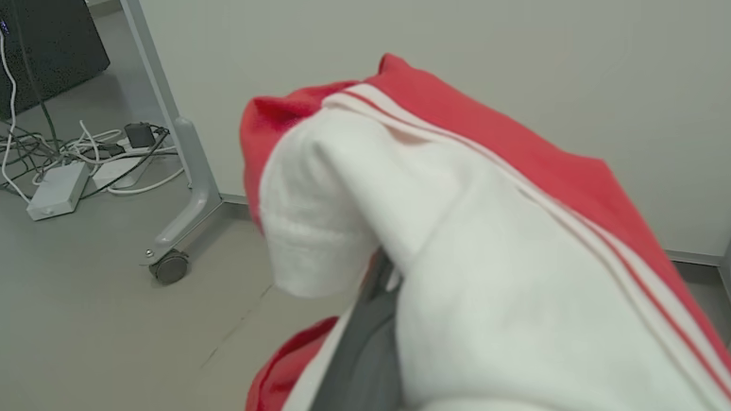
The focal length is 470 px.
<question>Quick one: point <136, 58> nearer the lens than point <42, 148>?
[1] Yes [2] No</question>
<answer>[2]</answer>
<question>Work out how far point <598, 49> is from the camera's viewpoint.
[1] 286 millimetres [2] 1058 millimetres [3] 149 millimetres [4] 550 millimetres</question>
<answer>[4]</answer>
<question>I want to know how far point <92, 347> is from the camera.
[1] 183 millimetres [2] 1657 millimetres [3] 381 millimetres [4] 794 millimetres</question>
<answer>[4]</answer>
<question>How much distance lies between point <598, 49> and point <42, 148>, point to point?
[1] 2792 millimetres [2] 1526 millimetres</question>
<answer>[2]</answer>
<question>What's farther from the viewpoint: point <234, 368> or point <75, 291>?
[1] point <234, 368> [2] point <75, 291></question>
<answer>[2]</answer>
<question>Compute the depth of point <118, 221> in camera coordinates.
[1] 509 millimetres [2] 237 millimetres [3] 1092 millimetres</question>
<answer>[3]</answer>
